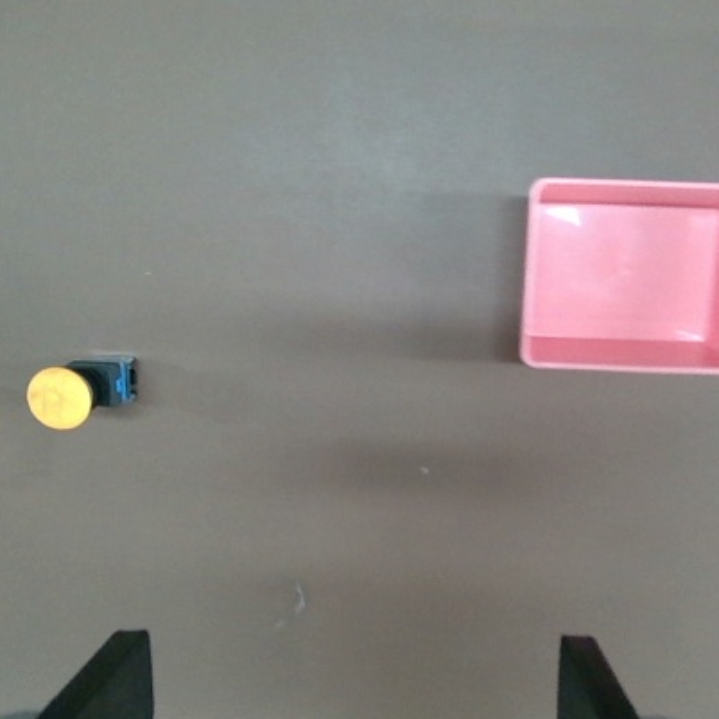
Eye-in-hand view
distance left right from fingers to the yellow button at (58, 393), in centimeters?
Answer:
20.1cm left
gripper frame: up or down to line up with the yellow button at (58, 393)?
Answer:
Up
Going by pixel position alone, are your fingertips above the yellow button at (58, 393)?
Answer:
No
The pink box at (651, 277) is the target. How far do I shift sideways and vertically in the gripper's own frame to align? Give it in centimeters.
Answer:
17.9cm right; 10.7cm up
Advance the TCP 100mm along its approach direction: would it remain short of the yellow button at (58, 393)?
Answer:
Yes
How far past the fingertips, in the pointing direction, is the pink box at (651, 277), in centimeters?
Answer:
31.8cm
